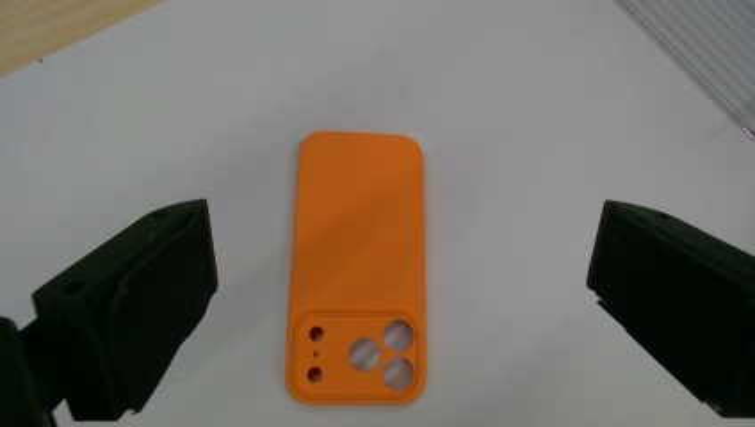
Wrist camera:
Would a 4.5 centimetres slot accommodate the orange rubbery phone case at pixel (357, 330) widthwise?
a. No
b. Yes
a
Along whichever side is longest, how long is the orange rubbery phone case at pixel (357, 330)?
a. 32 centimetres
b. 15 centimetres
b
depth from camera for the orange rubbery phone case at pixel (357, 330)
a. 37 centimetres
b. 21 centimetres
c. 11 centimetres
b
